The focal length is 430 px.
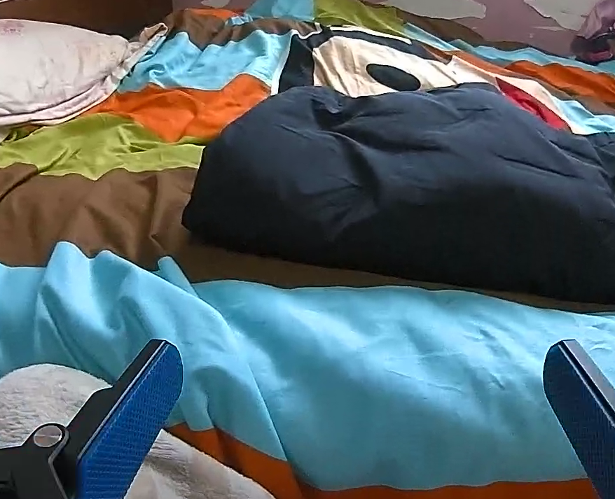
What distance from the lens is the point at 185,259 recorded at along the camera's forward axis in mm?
329

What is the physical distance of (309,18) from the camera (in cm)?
113.2

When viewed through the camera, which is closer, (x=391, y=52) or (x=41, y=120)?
(x=41, y=120)

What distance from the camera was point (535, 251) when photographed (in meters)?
0.287

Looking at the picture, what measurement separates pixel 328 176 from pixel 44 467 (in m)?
0.289

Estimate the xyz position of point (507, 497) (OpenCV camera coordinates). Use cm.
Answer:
(10.9, 14.5, 19.7)

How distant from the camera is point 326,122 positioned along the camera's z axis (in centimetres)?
39.7

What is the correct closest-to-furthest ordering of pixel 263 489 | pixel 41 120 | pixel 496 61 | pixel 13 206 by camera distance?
pixel 263 489
pixel 13 206
pixel 41 120
pixel 496 61

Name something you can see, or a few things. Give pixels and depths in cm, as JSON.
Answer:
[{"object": "striped bedspread", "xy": [357, 379], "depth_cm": 23.5}, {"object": "pink pillow", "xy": [7, 78], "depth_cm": 53.7}, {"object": "dark navy garment", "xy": [448, 190], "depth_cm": 30.1}]

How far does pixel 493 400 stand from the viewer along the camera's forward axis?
0.700 ft

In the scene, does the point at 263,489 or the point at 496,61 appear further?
the point at 496,61

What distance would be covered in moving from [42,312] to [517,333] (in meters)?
0.317

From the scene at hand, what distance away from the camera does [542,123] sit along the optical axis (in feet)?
1.266

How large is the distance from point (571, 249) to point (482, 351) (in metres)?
0.120

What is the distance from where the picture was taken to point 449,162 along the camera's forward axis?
1.047 ft

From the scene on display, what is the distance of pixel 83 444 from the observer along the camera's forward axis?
7.0cm

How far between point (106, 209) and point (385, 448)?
1.055 feet

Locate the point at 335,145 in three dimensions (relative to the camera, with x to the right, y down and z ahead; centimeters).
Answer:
(2.3, -8.8, 35.3)
